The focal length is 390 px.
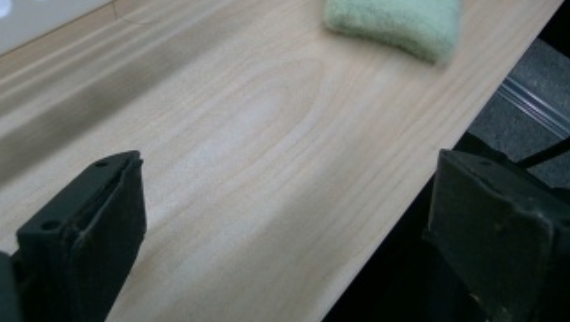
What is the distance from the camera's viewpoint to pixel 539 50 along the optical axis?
126.9 centimetres

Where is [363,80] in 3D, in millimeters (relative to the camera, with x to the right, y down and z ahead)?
(33, -34, 162)

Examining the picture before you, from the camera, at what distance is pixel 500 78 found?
0.182 meters

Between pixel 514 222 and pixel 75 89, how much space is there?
0.131 meters

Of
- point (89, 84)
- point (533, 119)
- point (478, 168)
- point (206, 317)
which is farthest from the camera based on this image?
point (533, 119)

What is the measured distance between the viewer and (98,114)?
126mm

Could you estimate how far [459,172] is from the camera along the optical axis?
8.7 centimetres

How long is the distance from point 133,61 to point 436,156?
0.398ft

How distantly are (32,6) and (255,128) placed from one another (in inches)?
3.38

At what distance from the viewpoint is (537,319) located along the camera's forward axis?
0.222ft

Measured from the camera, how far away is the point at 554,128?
112.1 centimetres

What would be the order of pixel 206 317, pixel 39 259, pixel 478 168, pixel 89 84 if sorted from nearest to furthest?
pixel 39 259 → pixel 478 168 → pixel 206 317 → pixel 89 84

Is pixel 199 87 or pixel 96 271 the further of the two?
pixel 199 87

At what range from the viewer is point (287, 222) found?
126mm

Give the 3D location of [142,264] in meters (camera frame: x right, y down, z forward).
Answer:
(-0.041, 0.030, 0.109)

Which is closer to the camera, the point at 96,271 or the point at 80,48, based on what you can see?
the point at 96,271

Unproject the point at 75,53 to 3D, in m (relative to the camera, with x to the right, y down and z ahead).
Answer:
(-0.077, -0.039, 0.133)

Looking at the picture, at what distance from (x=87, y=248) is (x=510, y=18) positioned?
22.7cm

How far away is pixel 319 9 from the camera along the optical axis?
0.576 feet

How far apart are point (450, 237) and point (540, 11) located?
18.9 centimetres

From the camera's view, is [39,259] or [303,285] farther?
[303,285]

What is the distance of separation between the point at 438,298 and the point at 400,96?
11.3cm

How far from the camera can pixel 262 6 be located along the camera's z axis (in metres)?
0.168
